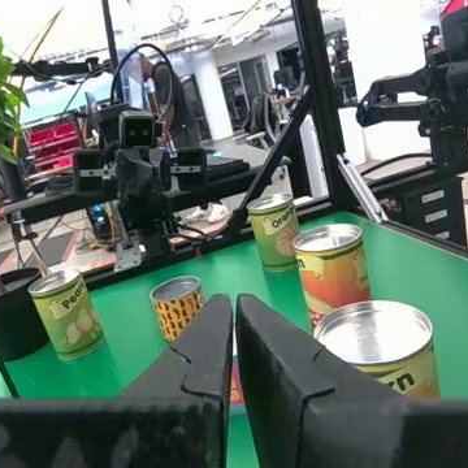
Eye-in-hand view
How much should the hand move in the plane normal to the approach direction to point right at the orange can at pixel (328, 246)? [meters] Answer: It's 0.116m to the right and 0.090m down.
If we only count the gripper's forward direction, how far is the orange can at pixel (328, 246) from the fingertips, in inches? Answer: The orange can at pixel (328, 246) is 11.1in ahead.
